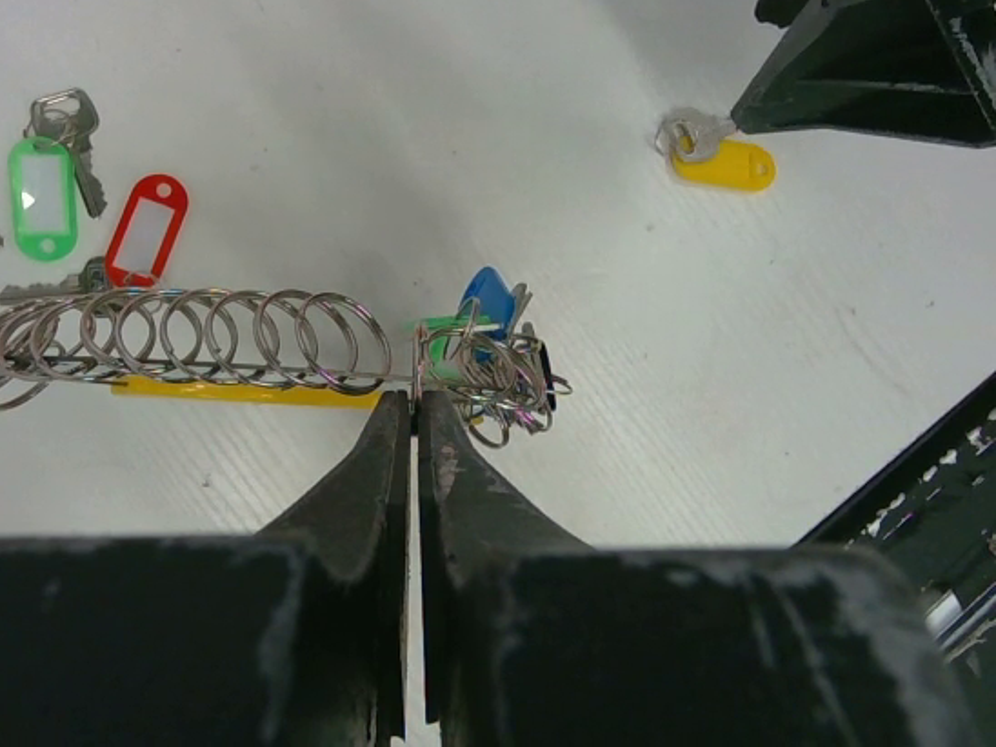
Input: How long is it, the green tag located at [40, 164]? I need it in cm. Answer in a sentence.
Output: The longest measurement of the green tag located at [40, 164] is around 4.8 centimetres.
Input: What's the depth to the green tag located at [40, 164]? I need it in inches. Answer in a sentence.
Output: The green tag located at [40, 164] appears at a camera distance of 10.8 inches.
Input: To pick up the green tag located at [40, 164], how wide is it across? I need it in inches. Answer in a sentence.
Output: Edge to edge, the green tag located at [40, 164] spans 0.9 inches.
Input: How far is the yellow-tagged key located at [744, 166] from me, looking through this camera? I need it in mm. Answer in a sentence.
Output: Looking through the camera, the yellow-tagged key located at [744, 166] is about 314 millimetres away.
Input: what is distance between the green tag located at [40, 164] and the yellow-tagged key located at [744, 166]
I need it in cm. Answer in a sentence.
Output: The distance from the green tag located at [40, 164] to the yellow-tagged key located at [744, 166] is 29.4 centimetres.
